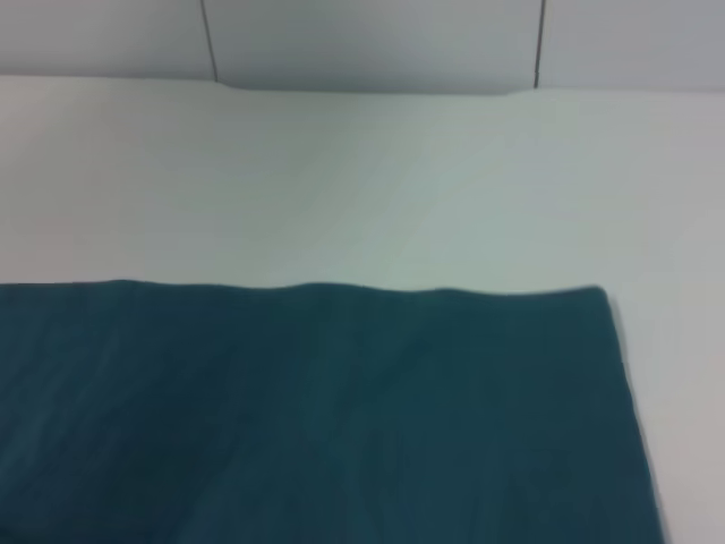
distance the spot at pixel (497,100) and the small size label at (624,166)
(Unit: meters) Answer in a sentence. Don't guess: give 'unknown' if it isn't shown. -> unknown
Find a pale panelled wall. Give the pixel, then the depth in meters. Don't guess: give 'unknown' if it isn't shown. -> (363,34), 0.778 metres
